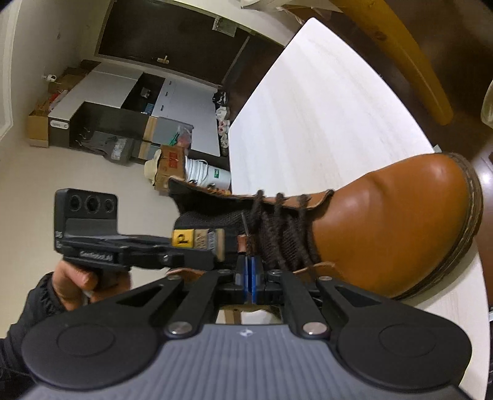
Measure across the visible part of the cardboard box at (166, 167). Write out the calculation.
Real size ≈ 24.8 cm
Edges: (157, 166), (185, 171)
Apparent size = √((185 - 157)² + (171 - 166)²) = 28 px
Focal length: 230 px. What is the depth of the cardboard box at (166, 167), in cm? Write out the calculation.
Distance from the camera = focal length × real size / apparent size = 230 × 24.8 / 28 = 203.7 cm
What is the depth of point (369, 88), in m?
0.260
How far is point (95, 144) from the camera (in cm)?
190.5
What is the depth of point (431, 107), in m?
0.549
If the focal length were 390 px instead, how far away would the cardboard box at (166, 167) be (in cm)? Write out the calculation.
Distance from the camera = focal length × real size / apparent size = 390 × 24.8 / 28 = 345.4 cm
